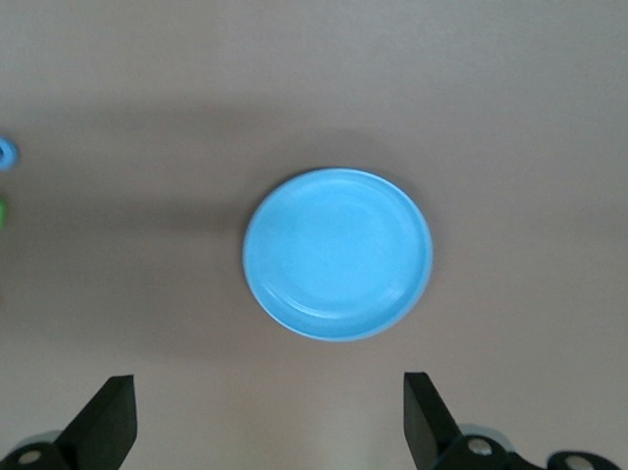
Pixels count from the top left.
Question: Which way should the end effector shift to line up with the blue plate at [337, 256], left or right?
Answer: Right, judging by the image.

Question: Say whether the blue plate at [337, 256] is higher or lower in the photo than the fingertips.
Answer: In the photo, the blue plate at [337, 256] appears higher than the fingertips.

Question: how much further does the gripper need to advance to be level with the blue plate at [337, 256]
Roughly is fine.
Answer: 34 cm in the pointing direction.

